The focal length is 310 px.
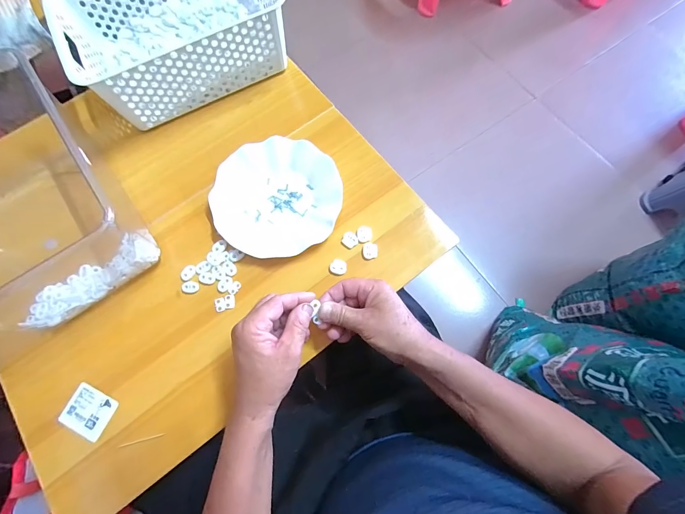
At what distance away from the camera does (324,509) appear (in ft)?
1.198

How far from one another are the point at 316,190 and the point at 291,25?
3.920 ft

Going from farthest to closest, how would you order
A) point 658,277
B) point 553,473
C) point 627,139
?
point 627,139 → point 658,277 → point 553,473

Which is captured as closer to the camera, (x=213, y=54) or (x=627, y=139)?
(x=213, y=54)

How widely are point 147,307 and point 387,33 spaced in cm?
138.9

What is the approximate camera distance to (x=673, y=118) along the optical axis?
1.047 metres

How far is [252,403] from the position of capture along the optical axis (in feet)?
0.981

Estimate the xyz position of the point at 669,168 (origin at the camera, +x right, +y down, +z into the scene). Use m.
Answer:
(1.054, -0.284, 1.006)

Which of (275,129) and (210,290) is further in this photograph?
(275,129)

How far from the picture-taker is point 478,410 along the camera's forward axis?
32.9 centimetres

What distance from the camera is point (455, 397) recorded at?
1.104 feet

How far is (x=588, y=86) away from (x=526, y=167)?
480 millimetres

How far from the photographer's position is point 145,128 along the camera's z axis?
0.503 m

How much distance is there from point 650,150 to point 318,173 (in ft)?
4.145

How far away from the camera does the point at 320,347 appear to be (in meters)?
0.406

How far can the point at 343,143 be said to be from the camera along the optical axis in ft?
1.576

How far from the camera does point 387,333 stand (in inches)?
12.96

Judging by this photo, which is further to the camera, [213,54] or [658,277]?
[658,277]

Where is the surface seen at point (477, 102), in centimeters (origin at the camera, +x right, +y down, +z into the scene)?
(50.8, -58.1, 117.4)

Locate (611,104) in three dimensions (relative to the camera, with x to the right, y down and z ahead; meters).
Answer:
(1.015, -0.575, 1.177)

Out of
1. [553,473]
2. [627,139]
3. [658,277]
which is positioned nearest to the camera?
[553,473]

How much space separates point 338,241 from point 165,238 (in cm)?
24.8

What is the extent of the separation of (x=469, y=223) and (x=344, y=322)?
101.9 centimetres
